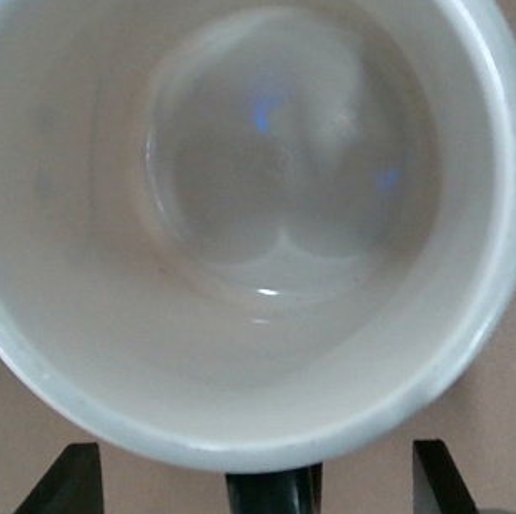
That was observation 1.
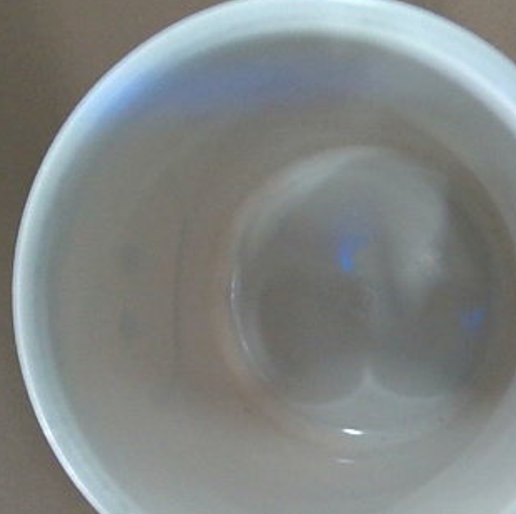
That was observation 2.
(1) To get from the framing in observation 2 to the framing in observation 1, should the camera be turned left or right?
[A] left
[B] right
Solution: B
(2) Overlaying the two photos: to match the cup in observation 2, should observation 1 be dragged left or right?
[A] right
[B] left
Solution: A
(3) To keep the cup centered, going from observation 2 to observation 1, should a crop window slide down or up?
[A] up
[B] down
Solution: A
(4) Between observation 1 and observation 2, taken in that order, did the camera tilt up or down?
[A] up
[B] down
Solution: A
